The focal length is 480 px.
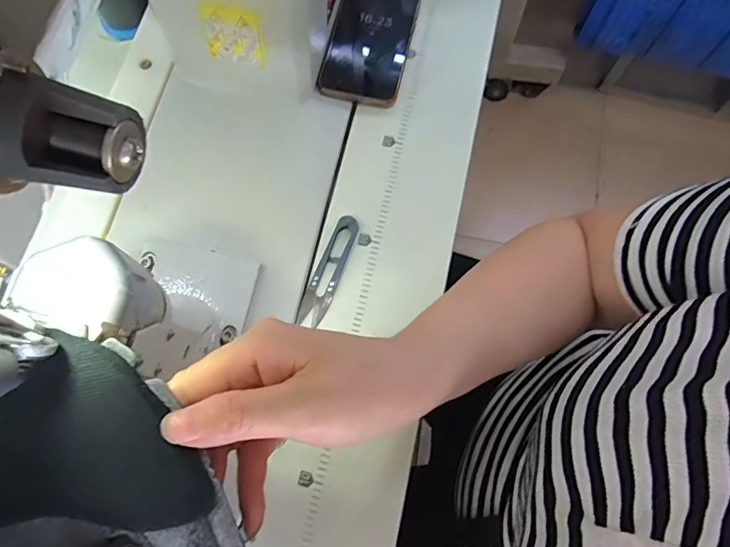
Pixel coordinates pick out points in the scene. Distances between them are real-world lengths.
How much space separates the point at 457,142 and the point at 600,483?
0.293 m

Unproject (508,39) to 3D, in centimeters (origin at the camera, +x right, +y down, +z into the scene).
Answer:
(34.5, -56.8, 118.4)

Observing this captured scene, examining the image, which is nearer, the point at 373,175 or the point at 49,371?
the point at 49,371

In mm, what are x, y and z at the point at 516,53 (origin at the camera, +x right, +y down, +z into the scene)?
(371, -544, 1207)

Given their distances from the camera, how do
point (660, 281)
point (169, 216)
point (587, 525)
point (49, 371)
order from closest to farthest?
point (49, 371) → point (587, 525) → point (660, 281) → point (169, 216)

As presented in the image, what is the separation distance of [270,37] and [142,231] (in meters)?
0.192

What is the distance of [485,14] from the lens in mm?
468

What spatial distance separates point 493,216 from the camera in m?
1.373

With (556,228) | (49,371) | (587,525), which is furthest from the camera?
(556,228)

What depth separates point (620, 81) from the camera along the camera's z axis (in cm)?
134.8

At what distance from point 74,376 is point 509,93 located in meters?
1.312

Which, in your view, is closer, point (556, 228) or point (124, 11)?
point (556, 228)

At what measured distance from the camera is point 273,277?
402 millimetres

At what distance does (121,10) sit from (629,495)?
0.567 m

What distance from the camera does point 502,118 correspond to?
51.51 inches

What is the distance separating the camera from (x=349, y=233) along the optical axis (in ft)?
1.349

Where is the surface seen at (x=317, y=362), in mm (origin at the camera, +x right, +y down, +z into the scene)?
(-21, 38, 203)

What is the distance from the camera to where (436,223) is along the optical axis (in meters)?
0.424

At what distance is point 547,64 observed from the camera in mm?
1216

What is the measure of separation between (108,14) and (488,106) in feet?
3.444

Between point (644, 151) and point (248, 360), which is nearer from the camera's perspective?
point (248, 360)

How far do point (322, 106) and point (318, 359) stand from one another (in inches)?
12.29

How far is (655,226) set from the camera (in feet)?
0.944
